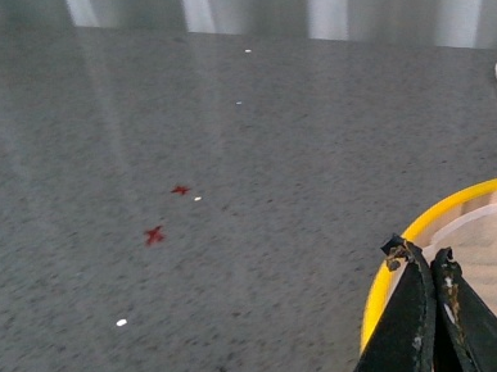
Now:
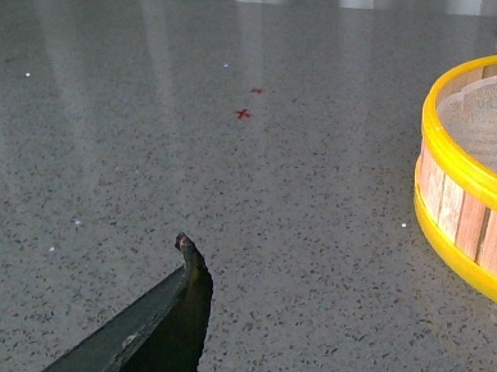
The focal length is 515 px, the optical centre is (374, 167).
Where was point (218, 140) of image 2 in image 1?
[112, 288]
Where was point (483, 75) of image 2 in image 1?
[464, 210]
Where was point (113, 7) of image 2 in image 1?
[40, 40]
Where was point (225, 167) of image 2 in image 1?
[109, 346]
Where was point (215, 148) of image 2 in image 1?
[103, 305]
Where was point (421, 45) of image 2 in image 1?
[400, 98]
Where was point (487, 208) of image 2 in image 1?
out of view
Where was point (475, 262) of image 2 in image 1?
out of view
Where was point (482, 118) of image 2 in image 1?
hidden
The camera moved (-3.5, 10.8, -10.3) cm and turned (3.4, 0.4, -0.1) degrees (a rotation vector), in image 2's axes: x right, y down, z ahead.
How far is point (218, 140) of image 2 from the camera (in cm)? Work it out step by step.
Same point in image 1: (112, 288)
Lens distortion: small
With the camera's turn undone = (112, 288) rotated by (-3.4, -0.4, 0.1) degrees = (103, 321)
Disparity in y = 321 - 140 = 181 px
Pixels from centre = 321 - 167 = 154 px
Depth = (focal length × move down - pixels from centre × move ahead) / disparity = (515 × 10.8 - 154 × (-10.3)) / 181 = (5562 - (-1586.2)) / 181 = 7148.2 / 181 = 39.5 cm
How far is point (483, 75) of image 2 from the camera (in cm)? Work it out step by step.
Same point in image 1: (464, 210)
Lens distortion: small
With the camera's turn undone = (464, 210) rotated by (-3.4, -0.4, 0.1) degrees = (461, 241)
Disparity in y = 241 - 75 = 166 px
Pixels from centre = 241 - 167 = 74 px
Depth = (focal length × move down - pixels from centre × move ahead) / disparity = (515 × 10.8 - 74 × (-10.3)) / 166 = (5562 - (-762.2)) / 166 = 6324.2 / 166 = 38.1 cm
